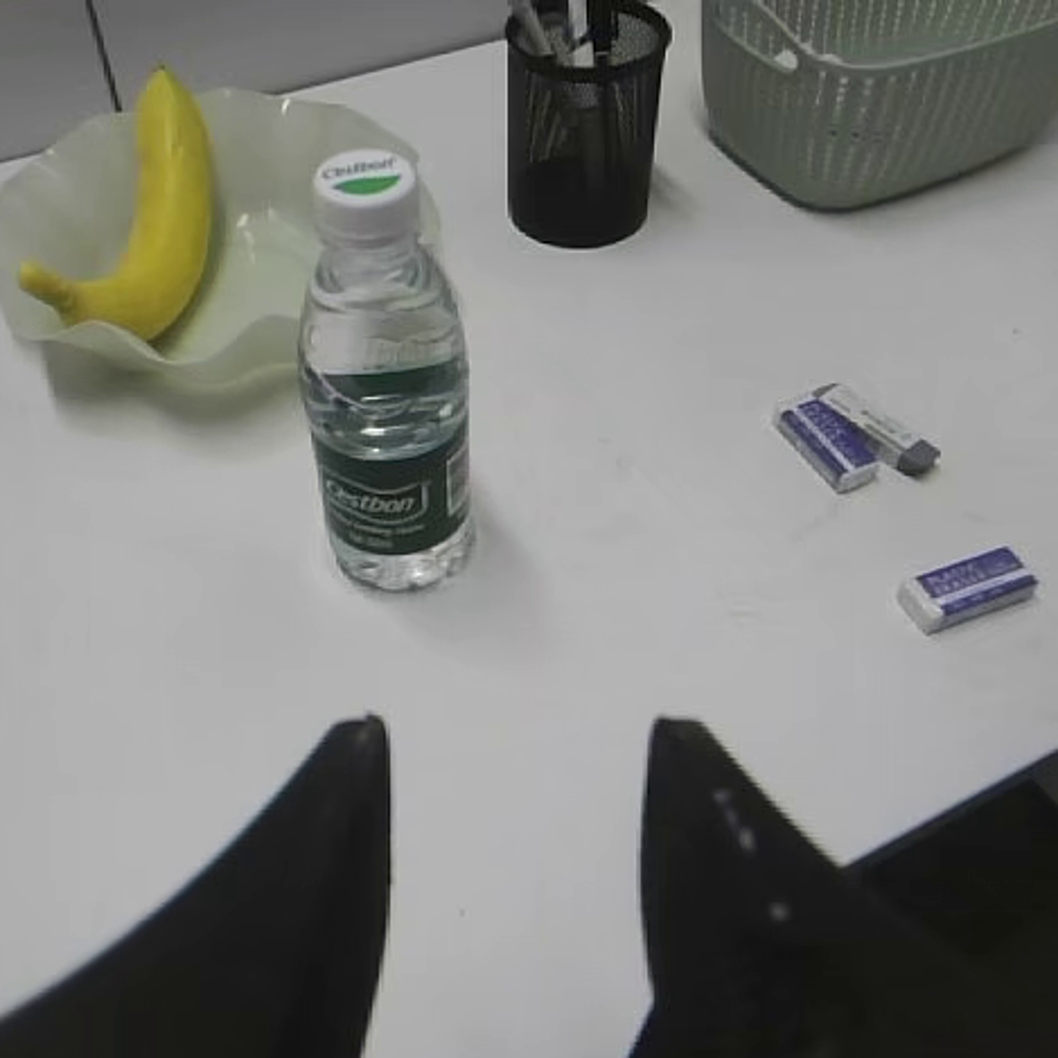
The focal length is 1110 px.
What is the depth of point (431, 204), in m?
0.54
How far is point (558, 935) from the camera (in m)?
0.35
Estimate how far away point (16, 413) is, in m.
0.51
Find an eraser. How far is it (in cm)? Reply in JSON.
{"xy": [993, 580], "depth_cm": 42.6}
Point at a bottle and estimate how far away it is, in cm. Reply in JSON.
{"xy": [382, 337], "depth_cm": 35.1}
